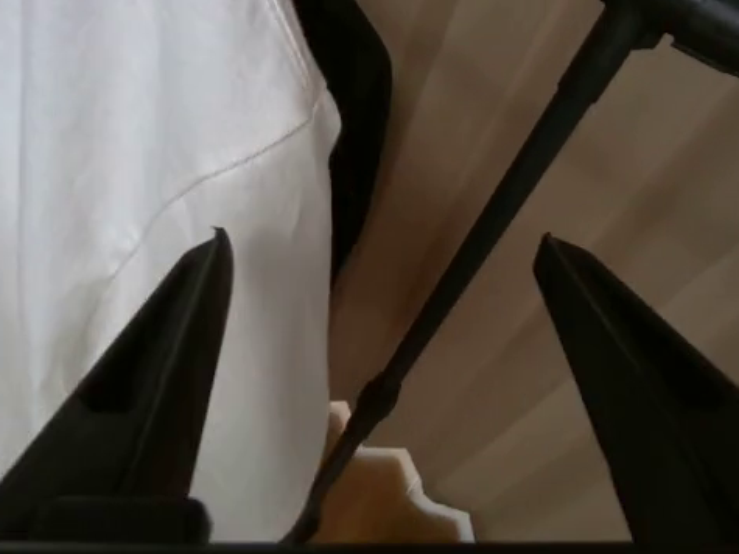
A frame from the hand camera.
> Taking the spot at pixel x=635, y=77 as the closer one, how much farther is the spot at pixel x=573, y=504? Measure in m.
0.353
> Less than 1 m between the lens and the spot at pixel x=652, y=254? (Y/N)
Y
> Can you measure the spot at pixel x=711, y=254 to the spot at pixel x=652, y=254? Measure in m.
0.063
